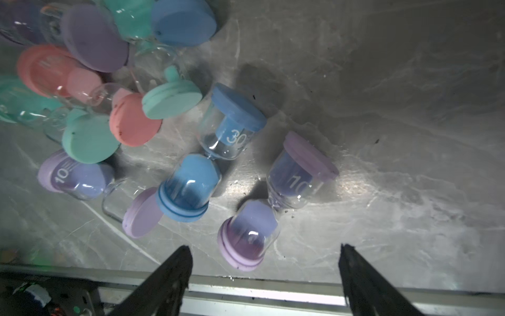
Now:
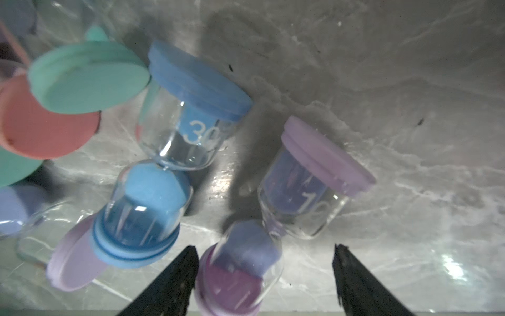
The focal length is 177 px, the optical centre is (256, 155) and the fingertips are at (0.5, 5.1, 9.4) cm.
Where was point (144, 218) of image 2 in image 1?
[191, 189]
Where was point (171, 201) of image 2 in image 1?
[210, 179]
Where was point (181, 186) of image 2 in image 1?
[216, 171]
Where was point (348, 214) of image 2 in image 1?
[328, 203]
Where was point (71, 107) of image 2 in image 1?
[157, 116]
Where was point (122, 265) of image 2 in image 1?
[176, 218]
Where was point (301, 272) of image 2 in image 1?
[293, 247]
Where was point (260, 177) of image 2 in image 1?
[267, 170]
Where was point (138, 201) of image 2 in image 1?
[190, 176]
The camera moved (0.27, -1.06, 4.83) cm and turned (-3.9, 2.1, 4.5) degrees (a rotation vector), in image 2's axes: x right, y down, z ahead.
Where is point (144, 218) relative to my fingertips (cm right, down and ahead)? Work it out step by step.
Match in image 1: (191, 189)
Lens distortion: small
Without the rotation = (191, 189) rotated by (3.9, -2.1, -4.5) degrees = (187, 182)
Parallax in x = 187 − 144 = 43 px
Pixels from centre = 187 − 256 = -69 px
Depth = (focal length × move right − pixels from centre × move ahead) ÷ parallax = (177 × 0.27 − (-69) × 4.83) ÷ 43 = (47.79 − (-333.27)) ÷ 43 = 381.06 ÷ 43 = 8.9 cm
Right of the camera ≈ -5.7 cm
Down from the camera ≈ 3.0 cm
Offset = (right, down, depth) − fingertips = (-5.7, 3.0, 8.9) − (0.5, 5.1, 9.4) = (-6.2, -2.1, -0.5) cm
Between the fingers? no
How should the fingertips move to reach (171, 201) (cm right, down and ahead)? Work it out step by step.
Match in image 1: (210, 179)
Lens distortion: small
Without the rotation = (210, 179) rotated by (3.9, -2.1, -4.5) degrees = (205, 171)
Parallax in x = 205 − 171 = 34 px
Pixels from centre = 205 − 256 = -51 px
Depth = (focal length × move right − pixels from centre × move ahead) ÷ parallax = (177 × 0.27 − (-51) × 4.83) ÷ 34 = (47.79 − (-246.33)) ÷ 34 = 294.12 ÷ 34 = 8.7 cm
Right of the camera ≈ -4.2 cm
Down from the camera ≈ 2.1 cm
Offset = (right, down, depth) − fingertips = (-4.2, 2.1, 8.7) − (0.5, 5.1, 9.4) = (-4.7, -3.0, -0.7) cm
Between the fingers? no
